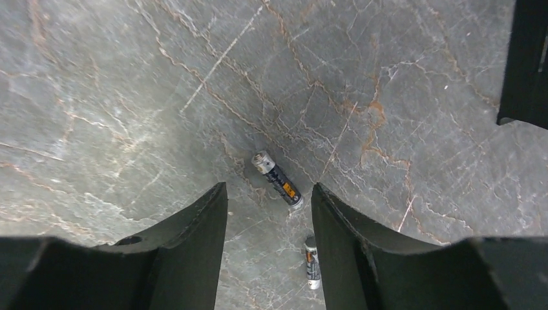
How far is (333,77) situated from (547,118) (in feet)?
0.405

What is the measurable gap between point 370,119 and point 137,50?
0.410 ft

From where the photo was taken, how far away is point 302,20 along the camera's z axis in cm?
13.0

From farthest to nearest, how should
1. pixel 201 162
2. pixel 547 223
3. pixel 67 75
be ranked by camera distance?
pixel 547 223 > pixel 201 162 > pixel 67 75

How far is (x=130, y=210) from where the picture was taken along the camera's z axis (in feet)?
0.501

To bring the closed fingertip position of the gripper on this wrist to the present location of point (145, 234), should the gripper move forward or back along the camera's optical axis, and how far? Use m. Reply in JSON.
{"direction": "back", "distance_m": 0.070}

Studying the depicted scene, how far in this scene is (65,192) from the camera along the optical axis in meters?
0.141

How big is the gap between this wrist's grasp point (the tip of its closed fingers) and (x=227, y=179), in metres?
0.025

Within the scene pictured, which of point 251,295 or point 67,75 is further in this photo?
point 251,295

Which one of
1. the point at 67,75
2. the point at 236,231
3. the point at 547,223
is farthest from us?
the point at 547,223

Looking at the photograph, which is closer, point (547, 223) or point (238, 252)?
point (238, 252)

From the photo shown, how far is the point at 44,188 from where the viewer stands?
0.137m

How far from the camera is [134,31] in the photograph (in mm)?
117

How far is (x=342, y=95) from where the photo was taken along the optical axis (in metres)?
0.151

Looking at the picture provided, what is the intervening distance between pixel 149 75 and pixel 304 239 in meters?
0.138

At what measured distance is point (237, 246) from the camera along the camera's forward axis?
0.180 metres

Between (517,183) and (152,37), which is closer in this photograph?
(152,37)

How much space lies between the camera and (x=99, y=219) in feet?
0.495

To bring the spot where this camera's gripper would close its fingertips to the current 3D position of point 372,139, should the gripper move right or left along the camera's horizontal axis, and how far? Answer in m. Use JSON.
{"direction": "right", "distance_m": 0.062}

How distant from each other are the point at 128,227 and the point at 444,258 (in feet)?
0.526

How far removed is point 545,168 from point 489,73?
0.369 ft

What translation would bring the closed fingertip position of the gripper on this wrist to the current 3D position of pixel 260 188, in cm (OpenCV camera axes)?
(-0.5, 0.3, 1.6)

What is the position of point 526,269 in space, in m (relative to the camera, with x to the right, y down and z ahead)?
(0.029, 0.013, 0.032)

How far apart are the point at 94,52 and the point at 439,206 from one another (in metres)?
0.234

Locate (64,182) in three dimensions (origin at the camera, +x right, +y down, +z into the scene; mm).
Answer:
(-104, 13, 138)

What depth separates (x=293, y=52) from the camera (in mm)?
136

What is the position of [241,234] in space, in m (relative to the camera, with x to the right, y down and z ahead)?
(-0.020, 0.050, 0.177)
